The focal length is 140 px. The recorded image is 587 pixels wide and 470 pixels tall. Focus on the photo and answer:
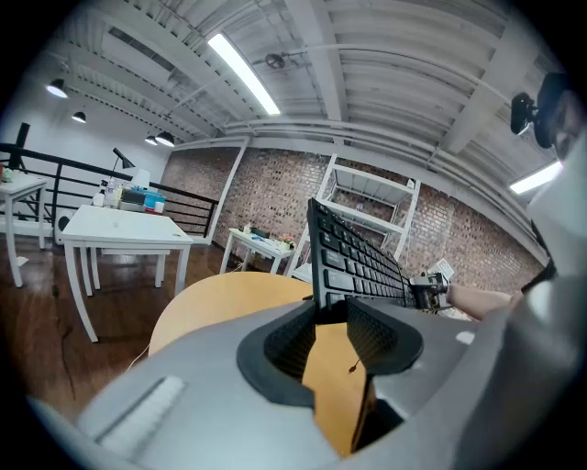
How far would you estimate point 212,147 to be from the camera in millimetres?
3497

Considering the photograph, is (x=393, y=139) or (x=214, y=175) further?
(x=214, y=175)

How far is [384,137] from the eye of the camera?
5.732 feet

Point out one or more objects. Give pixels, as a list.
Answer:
- keyboard (358,257)

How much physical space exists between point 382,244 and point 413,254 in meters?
0.523

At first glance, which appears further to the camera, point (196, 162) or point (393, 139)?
point (196, 162)

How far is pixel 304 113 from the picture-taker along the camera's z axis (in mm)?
2110

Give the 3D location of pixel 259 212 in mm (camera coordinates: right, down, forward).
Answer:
(-767, -422, 2686)

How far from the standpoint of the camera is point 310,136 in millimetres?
2412

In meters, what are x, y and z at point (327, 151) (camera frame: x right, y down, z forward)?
(0.551, -1.495, 2.293)

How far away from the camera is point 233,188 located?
2982 mm

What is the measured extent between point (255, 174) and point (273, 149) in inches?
27.08

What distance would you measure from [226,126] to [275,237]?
113.87 inches

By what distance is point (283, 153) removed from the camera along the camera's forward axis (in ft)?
8.559

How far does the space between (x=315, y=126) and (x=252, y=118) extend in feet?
5.116

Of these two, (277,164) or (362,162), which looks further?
(277,164)

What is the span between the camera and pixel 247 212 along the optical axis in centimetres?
278.6

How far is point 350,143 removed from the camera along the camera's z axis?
219.3cm
